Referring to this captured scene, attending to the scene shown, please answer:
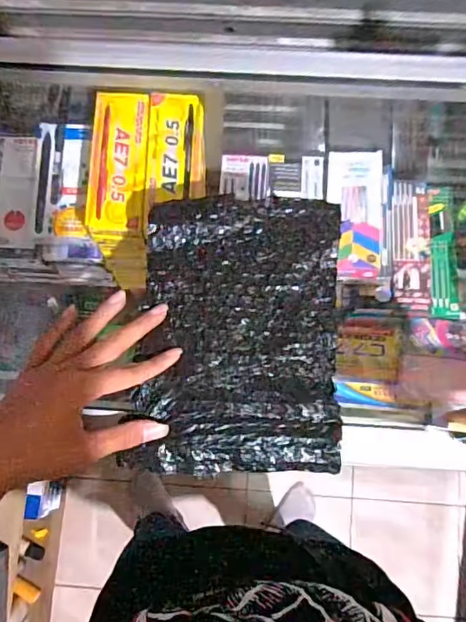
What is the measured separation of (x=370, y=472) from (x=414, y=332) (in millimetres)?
861

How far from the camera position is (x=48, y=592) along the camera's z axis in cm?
117.2

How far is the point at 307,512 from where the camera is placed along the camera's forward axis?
4.418 ft

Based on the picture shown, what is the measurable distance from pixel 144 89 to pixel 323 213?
0.811 feet

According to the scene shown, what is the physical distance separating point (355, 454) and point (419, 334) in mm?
836

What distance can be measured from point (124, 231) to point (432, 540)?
1.272 m

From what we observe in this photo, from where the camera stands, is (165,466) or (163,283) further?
(163,283)

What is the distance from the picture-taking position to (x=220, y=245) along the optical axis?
1.439 feet

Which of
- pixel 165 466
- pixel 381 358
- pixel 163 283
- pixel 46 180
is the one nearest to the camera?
pixel 165 466

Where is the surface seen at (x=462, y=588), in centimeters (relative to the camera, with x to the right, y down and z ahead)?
(61.1, 74.8, 131.2)

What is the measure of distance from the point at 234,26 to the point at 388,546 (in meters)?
1.278

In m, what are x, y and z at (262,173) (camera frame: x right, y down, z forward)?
(0.034, -0.165, 0.638)

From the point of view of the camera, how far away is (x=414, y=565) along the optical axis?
4.335 feet

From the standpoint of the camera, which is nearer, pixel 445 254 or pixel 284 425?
pixel 284 425

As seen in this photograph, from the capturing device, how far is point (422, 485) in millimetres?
1382

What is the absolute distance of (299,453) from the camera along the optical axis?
0.397m

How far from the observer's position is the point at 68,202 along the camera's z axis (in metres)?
0.573

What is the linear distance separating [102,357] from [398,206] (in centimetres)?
45.6

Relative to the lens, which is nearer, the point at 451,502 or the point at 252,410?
the point at 252,410

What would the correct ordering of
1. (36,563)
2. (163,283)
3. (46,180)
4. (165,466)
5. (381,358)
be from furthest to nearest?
(36,563)
(381,358)
(46,180)
(163,283)
(165,466)

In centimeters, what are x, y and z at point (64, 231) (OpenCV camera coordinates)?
(-19.2, -8.8, 56.2)

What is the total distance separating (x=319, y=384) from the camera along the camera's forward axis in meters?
0.411

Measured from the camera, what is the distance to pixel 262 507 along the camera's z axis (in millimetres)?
1340
